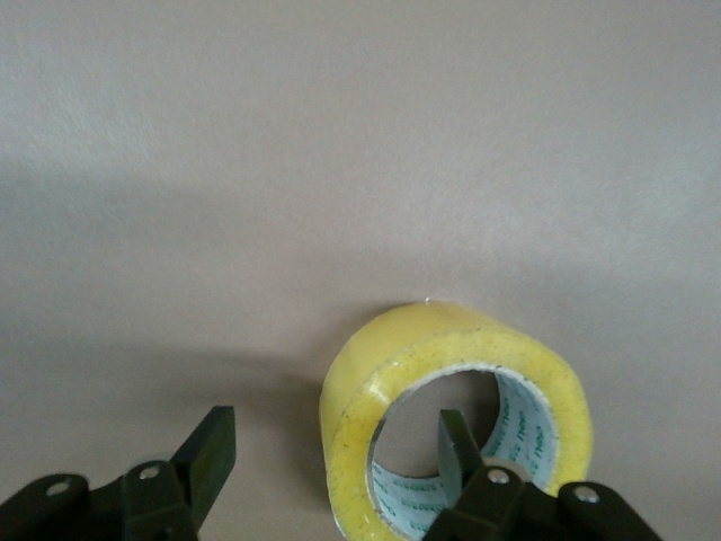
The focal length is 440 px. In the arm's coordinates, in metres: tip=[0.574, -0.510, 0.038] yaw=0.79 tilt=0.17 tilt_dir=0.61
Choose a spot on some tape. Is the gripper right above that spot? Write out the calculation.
Tape: pixel (439, 372)
Where the gripper would land: (336, 440)
Offset right in the image ≈ 0.035 m
Offset up in the image ≈ 0.029 m
Image right, in the arm's axes = (cos(yaw), sin(yaw)) = (cos(0.79), sin(0.79)) = (0.704, 0.710)
Image up, in the arm's axes = (-sin(yaw), cos(yaw)) = (-0.710, 0.704)
Move = offset right · image right + offset up · image up = 0.035 · (0.704, 0.710) + 0.029 · (-0.710, 0.704) = (0.004, 0.045) m
Target = tip + move = (0.574, -0.510) + (0.004, 0.045) = (0.578, -0.465) m
Distance to move = √(0.004² + 0.045²) = 0.045 m
Lined up (within 0.02 m)? 0.045 ≥ 0.02, so no
